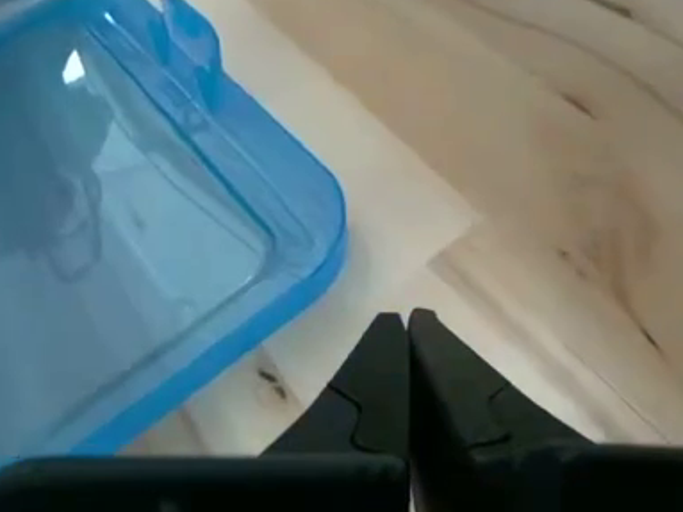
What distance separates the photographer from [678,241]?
146 mm

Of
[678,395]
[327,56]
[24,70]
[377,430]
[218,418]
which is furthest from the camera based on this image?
[24,70]

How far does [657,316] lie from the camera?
139 mm

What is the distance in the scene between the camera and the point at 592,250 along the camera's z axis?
151 mm

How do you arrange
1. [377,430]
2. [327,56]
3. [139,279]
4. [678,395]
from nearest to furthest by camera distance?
[377,430], [678,395], [139,279], [327,56]

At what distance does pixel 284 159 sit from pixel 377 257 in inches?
1.66

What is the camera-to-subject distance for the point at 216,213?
0.182m

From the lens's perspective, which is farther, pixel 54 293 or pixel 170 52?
pixel 170 52

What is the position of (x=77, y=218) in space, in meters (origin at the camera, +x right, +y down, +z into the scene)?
(-0.089, -0.013, 0.194)

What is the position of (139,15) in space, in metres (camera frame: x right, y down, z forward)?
(-0.081, -0.096, 0.227)

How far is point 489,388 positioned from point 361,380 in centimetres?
1.6

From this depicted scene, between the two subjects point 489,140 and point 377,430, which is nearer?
point 377,430

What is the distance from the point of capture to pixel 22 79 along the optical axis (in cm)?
23.4

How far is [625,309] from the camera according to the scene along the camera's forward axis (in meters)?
0.142

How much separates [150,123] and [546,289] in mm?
144

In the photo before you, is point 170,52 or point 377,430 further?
point 170,52

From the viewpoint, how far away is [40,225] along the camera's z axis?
0.197m

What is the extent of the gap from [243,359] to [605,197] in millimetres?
109

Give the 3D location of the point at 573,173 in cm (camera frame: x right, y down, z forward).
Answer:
(6.5, -2.3, 16.2)

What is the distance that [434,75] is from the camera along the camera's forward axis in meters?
0.192

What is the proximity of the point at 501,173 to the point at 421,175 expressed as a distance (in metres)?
0.024

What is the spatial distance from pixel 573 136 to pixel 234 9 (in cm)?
14.7

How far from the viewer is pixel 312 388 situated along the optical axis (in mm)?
154
